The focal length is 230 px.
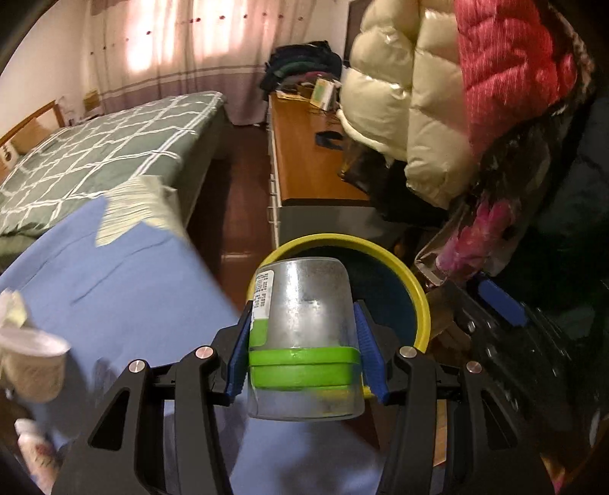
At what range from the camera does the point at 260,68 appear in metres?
1.980

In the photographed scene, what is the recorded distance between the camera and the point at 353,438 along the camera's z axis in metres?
0.138

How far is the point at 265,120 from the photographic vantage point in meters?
2.462

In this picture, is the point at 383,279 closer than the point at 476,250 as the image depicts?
No

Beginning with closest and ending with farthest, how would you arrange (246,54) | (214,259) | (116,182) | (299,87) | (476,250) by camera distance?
(476,250) < (116,182) < (214,259) < (299,87) < (246,54)

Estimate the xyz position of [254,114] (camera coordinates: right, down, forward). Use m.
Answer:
(-0.565, -1.602, 2.384)

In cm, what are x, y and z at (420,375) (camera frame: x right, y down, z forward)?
(3.8, 4.0, 6.0)

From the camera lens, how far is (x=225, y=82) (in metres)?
2.058

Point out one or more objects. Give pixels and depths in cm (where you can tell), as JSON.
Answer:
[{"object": "wooden cabinet", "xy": [305, 152], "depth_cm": 82.2}, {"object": "clear plastic cup", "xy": [305, 301]}, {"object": "blue cloth", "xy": [114, 289], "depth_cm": 18.9}, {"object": "pink bag", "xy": [468, 244], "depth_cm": 26.8}, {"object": "green bed", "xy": [95, 152]}]

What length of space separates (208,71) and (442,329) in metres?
3.039

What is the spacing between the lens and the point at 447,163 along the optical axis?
249 millimetres

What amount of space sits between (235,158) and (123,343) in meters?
2.226

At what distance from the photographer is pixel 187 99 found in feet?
4.622

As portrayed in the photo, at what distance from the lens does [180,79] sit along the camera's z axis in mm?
1911

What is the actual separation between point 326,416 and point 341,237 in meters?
0.297

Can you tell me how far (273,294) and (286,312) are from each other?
0.037 feet

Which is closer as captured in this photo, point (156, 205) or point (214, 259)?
point (156, 205)

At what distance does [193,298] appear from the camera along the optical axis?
0.669ft
